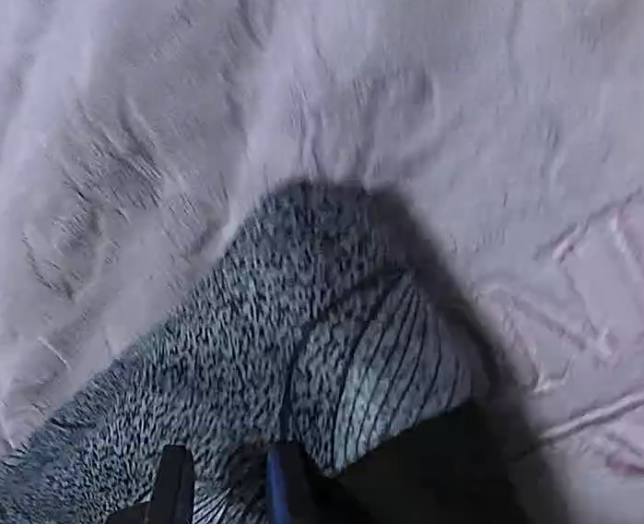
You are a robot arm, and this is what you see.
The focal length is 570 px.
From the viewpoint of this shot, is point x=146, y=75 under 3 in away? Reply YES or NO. NO
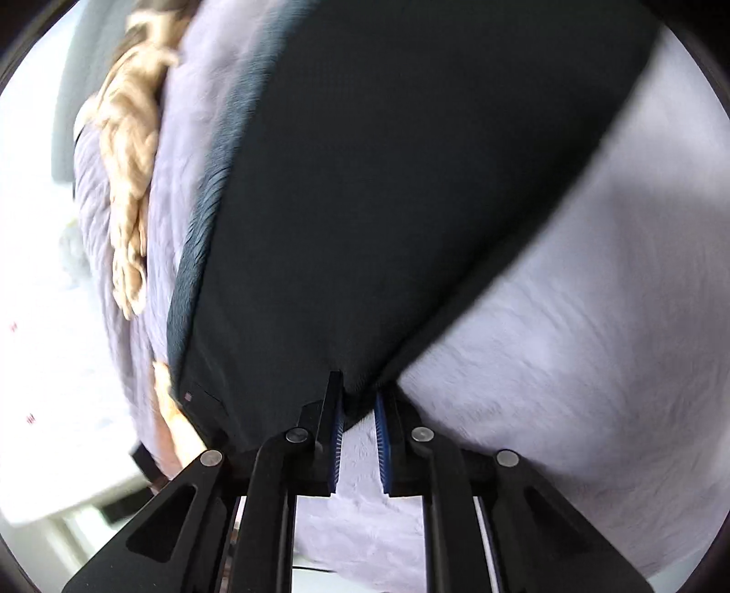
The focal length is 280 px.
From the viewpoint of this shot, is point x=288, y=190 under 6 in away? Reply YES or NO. YES
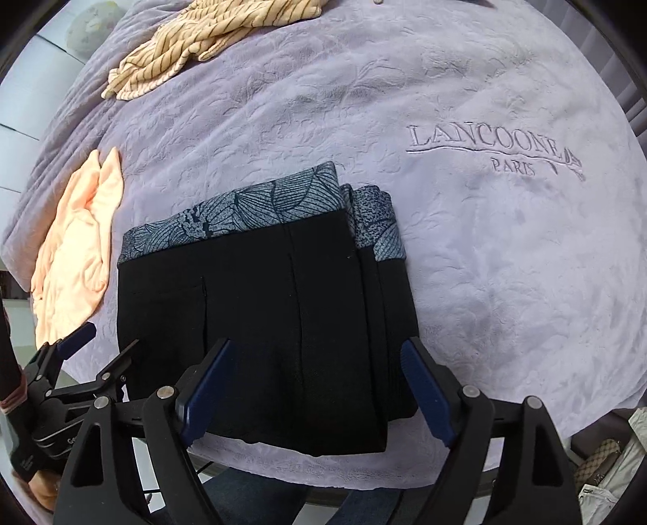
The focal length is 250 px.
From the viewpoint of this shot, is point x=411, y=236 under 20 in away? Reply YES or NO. YES
